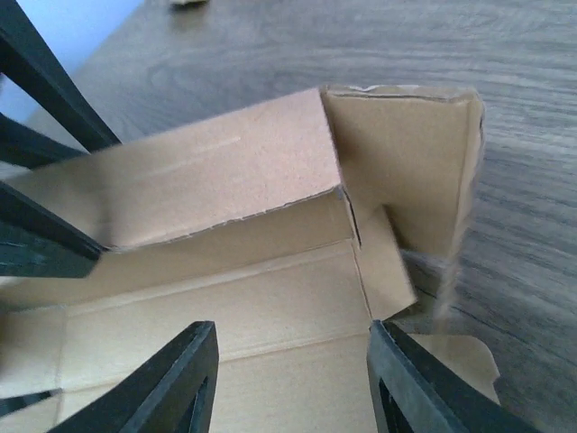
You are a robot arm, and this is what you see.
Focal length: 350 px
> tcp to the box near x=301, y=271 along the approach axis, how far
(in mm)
92
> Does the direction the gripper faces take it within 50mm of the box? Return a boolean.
true
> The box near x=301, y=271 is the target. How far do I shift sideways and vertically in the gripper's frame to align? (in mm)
right: 5 and down: 38
